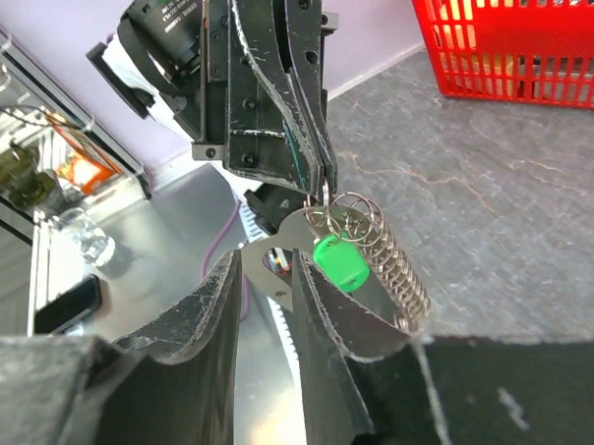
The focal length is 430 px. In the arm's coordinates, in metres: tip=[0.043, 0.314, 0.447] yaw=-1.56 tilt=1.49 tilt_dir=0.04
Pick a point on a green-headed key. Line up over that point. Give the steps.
Green-headed key: at (340, 262)
Where the gripper would land: (412, 425)
Error right in the image ≈ 0.017 m, after correcting for the viewing angle (in raw pixels, the point is left of the landing spot)
Error up in the image ≈ 0.017 m
Image right, in the arm's axes = (cos(yaw), sin(yaw)) = (cos(-1.56), sin(-1.56)) = (0.011, -1.000)
Image up, in the arm's axes = (-sin(yaw), cos(yaw)) = (1.000, 0.011)
Move = error right × image right + error up × image up = 0.017 × (0.011, -1.000) + 0.017 × (1.000, 0.011) = (0.017, -0.017) m
Goal = tip + move = (0.043, 0.314) + (0.017, -0.017) = (0.060, 0.297) m
Distance to move = √(0.017² + (-0.017)²) = 0.024 m
Lined up already (within 0.02 m)? 0.024 ≥ 0.02, so no
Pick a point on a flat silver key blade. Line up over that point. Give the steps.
Flat silver key blade: at (271, 279)
Where the gripper would land: (412, 425)
Error right in the image ≈ -0.023 m
Error up in the image ≈ 0.024 m
Image right, in the arm's axes = (cos(yaw), sin(yaw)) = (cos(-1.56), sin(-1.56)) = (0.011, -1.000)
Image up, in the arm's axes = (-sin(yaw), cos(yaw)) = (1.000, 0.011)
Move = error right × image right + error up × image up = -0.023 × (0.011, -1.000) + 0.024 × (1.000, 0.011) = (0.024, 0.023) m
Goal = tip + move = (0.043, 0.314) + (0.024, 0.023) = (0.067, 0.337) m
Distance to move = √(0.024² + 0.023²) = 0.033 m
Lined up already (within 0.02 m)? 0.033 ≥ 0.02, so no
